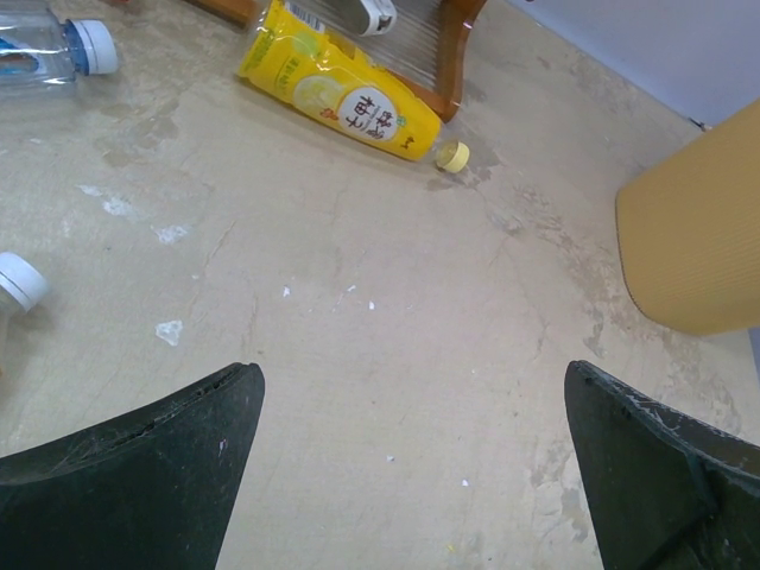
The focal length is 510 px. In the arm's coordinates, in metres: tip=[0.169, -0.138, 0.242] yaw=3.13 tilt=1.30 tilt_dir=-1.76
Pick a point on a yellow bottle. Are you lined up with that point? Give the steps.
Yellow bottle: at (305, 65)
Where the gripper would land, going straight down: (230, 446)
Error right in the picture ~ -0.002 m
Error up in the picture ~ 0.272 m
Picture right, in the arm's axes = (cos(yaw), sin(yaw)) = (cos(3.13), sin(3.13)) = (-1.000, 0.012)
Picture up, in the arm's axes = (-sin(yaw), cos(yaw)) = (-0.012, -1.000)
Move = error right * picture right + error up * picture up = -0.002 * (-1.000, 0.012) + 0.272 * (-0.012, -1.000) = (-0.001, -0.272) m
Goal = tip + move = (0.169, -0.138) + (-0.001, -0.272) = (0.168, -0.410) m
Distance to move = sqrt((-0.001)**2 + (-0.272)**2) = 0.272 m
Lined up (within 0.02 m)? 0.272 >= 0.02, so no
